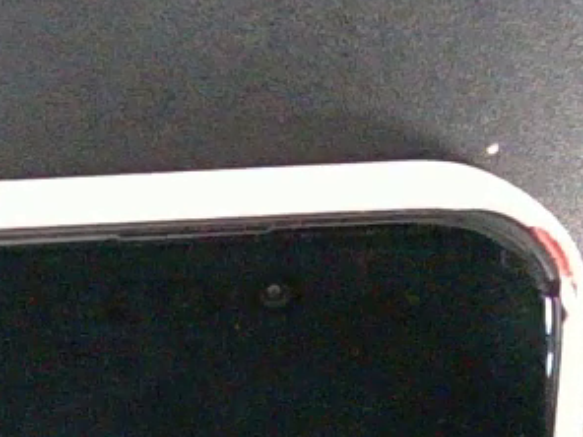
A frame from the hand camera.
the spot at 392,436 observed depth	3.2in
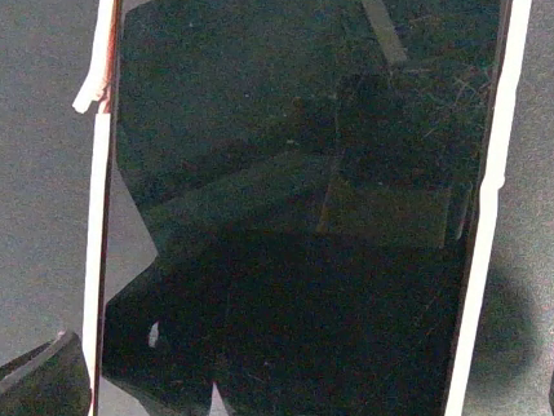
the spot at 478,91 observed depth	3.8in
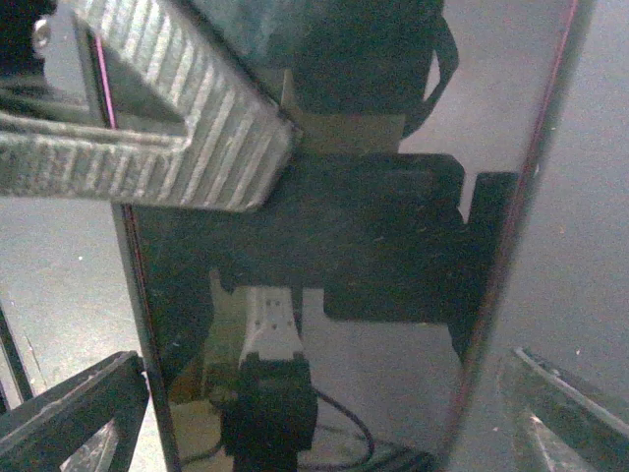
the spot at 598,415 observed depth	2.5in
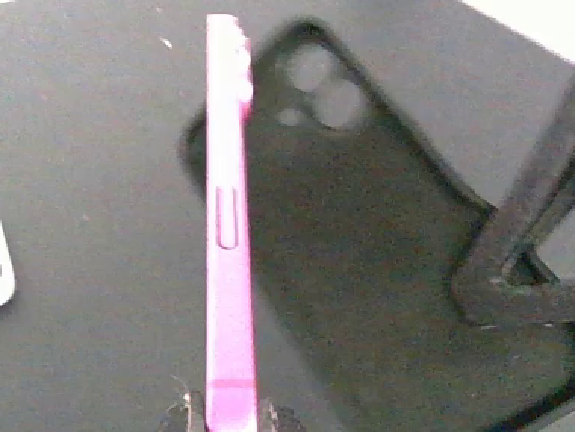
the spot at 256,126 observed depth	8.6in
